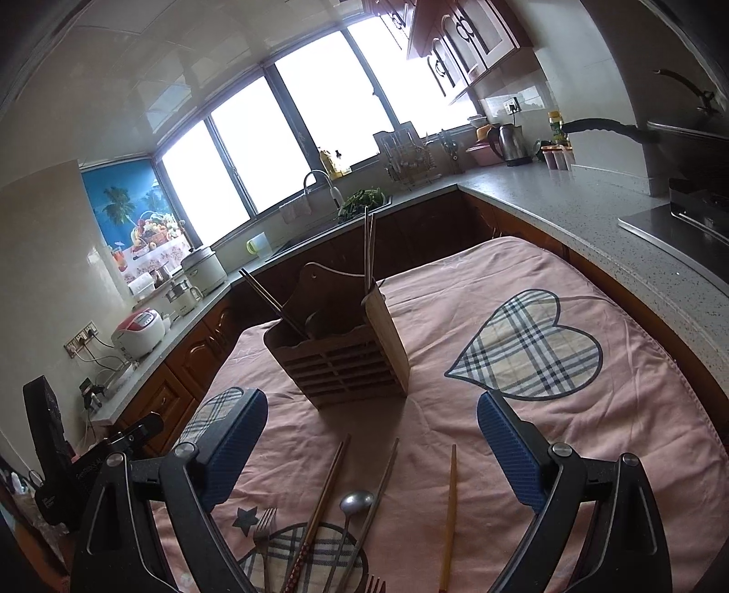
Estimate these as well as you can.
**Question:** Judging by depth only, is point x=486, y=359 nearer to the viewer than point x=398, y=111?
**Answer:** yes

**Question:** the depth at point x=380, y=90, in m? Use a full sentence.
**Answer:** Looking through the camera, point x=380, y=90 is about 1.6 metres away.

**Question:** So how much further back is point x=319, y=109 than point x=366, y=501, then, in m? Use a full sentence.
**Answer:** Point x=319, y=109 is more remote from the camera than point x=366, y=501 by 1.4 metres.

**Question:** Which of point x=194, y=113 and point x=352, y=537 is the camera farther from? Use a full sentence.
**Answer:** Of the two, point x=194, y=113 and point x=352, y=537, the farther is point x=194, y=113.

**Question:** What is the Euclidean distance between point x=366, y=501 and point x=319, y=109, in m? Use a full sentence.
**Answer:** A string stretched from point x=366, y=501 to point x=319, y=109 would measure 2.3 metres.

